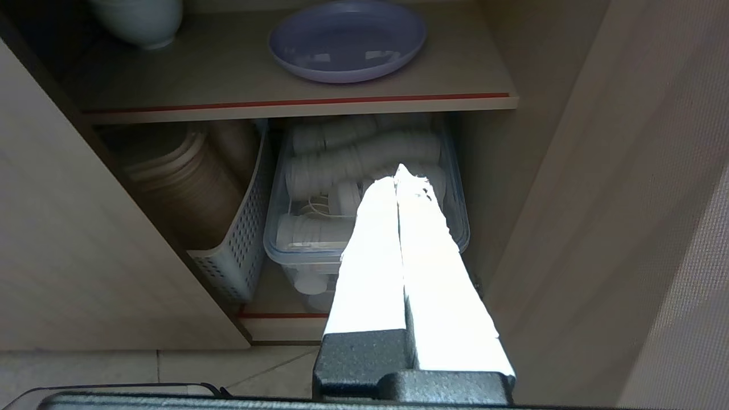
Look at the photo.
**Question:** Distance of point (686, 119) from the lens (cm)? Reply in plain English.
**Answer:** The distance between the camera and point (686, 119) comes out to 18.5 cm.

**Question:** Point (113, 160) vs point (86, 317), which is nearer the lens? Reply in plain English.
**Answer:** Between point (113, 160) and point (86, 317), the lens is nearest to point (113, 160).

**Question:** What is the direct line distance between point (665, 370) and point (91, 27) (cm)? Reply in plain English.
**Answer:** Point (665, 370) and point (91, 27) sit about 73.9 cm from each other.

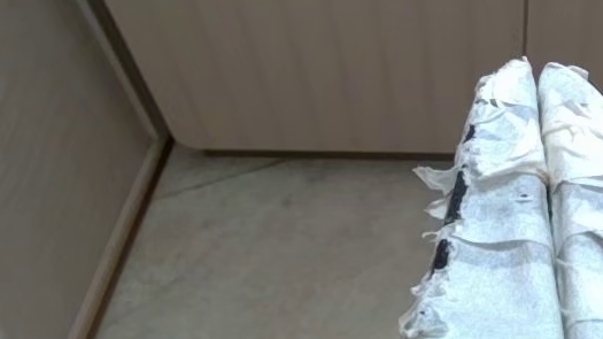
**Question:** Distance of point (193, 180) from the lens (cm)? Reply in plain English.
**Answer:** The distance between the camera and point (193, 180) comes out to 101.4 cm.

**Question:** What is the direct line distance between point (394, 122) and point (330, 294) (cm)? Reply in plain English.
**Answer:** Point (394, 122) and point (330, 294) sit about 20.7 cm from each other.

